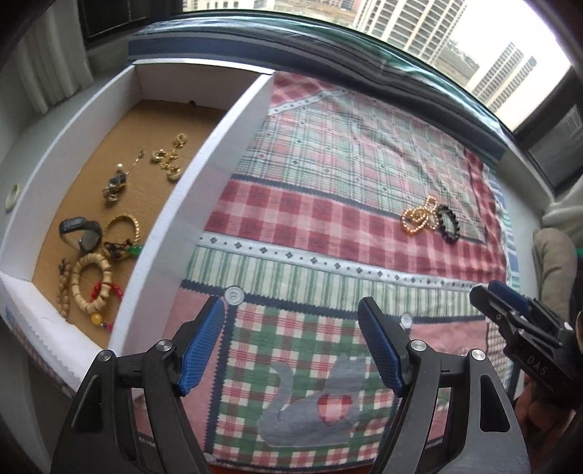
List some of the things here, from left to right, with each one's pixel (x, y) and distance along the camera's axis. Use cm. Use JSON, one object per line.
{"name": "gold jewelry", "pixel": [114, 251], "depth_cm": 23.4}
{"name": "gold jewelry", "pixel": [116, 184], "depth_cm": 25.2}
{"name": "gold jewelry", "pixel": [164, 159], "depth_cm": 30.0}
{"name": "gold jewelry", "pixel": [413, 220], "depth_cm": 33.7}
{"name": "black bead bracelet", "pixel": [451, 238], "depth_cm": 34.6}

